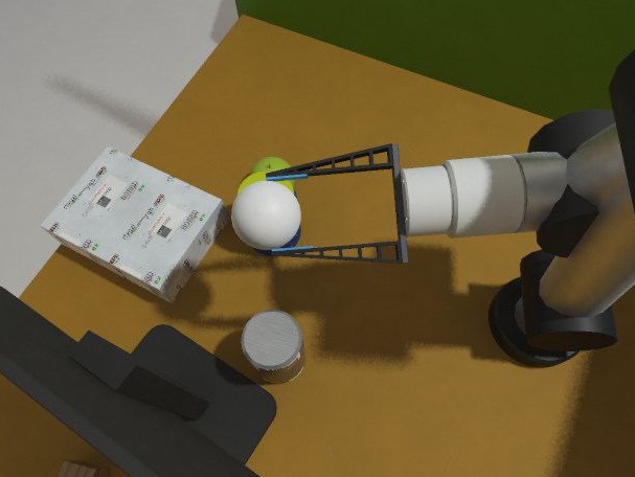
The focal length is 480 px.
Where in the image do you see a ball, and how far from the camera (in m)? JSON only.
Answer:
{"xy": [266, 214], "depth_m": 0.429}

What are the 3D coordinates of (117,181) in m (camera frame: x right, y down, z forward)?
(-0.307, -0.087, 0.734)

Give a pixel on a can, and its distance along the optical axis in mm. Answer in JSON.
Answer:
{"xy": [274, 345], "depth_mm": 571}

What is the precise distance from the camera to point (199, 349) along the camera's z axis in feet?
2.20

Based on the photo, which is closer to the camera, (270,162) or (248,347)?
(248,347)

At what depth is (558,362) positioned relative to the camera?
24.83 inches

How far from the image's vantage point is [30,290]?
2.385 ft

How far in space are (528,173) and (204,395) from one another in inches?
19.17

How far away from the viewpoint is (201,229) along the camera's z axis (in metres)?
0.70

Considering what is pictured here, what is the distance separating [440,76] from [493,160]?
1.652 ft

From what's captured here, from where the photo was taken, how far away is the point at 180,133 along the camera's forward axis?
84.9 centimetres

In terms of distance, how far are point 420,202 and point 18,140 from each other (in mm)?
2028

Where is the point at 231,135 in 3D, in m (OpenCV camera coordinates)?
(-0.151, -0.182, 0.845)

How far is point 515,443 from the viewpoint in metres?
0.62

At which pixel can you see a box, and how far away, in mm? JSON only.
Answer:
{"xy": [138, 222], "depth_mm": 702}

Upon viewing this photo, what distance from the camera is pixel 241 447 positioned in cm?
61.5

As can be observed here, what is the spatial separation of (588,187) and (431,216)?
4.90 inches

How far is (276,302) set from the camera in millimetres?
709

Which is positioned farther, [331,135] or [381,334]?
[331,135]

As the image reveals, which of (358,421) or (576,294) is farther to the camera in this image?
(358,421)
